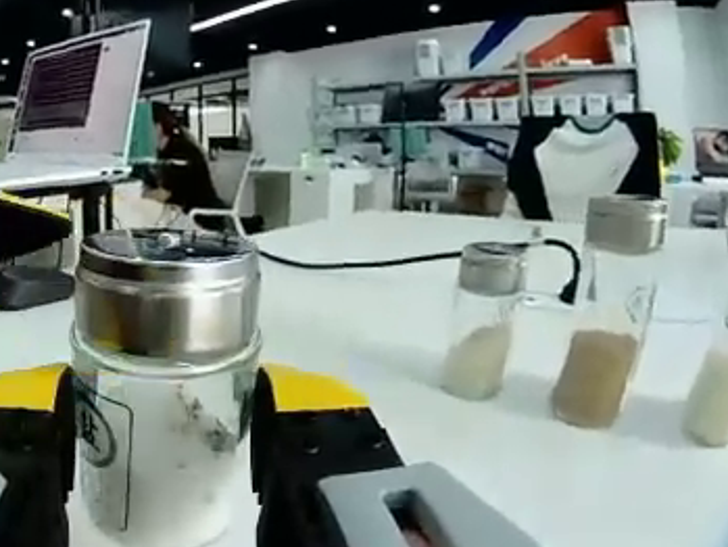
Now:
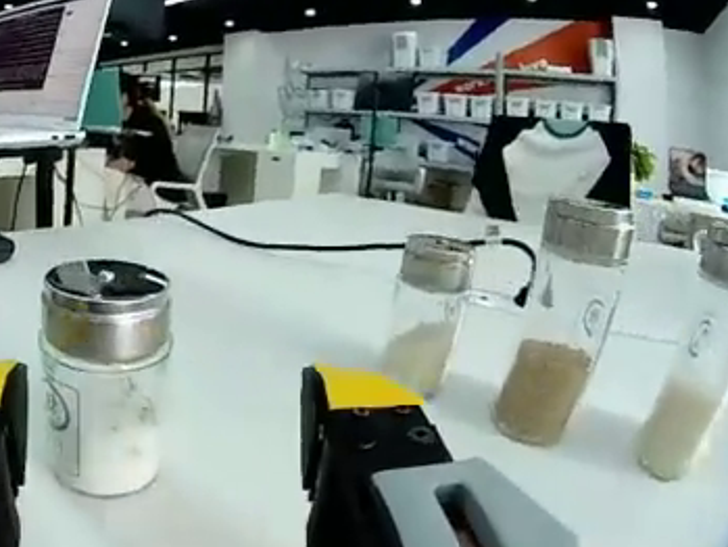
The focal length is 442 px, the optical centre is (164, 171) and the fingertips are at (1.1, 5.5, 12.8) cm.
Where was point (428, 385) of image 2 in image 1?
[490, 383]
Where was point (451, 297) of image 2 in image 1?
[506, 299]
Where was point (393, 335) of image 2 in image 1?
[453, 340]
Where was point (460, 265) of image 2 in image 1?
[513, 268]
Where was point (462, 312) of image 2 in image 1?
[516, 312]
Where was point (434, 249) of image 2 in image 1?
[488, 255]
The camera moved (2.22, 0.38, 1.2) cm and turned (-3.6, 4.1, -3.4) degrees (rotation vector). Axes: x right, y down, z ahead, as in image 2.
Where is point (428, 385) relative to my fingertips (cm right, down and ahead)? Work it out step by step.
In image 1: (490, 383)
Lens distortion: too large to triangulate
Estimated depth ≈ 19.2 cm
Right of the camera ≈ 14.7 cm
Down from the camera ≈ 11.9 cm
Offset = (right, down, depth) − fingertips = (14.7, 11.9, 19.2) − (1.1, 5.5, 12.8) = (13.6, 6.4, 6.4) cm
Between the fingers? no
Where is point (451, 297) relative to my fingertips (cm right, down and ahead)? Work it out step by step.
In image 1: (506, 299)
Lens distortion: too large to triangulate
Estimated depth ≈ 18.7 cm
Right of the camera ≈ 14.9 cm
Down from the camera ≈ 6.5 cm
Offset = (right, down, depth) − fingertips = (14.9, 6.5, 18.7) − (1.1, 5.5, 12.8) = (13.8, 1.0, 5.9) cm
Between the fingers? no
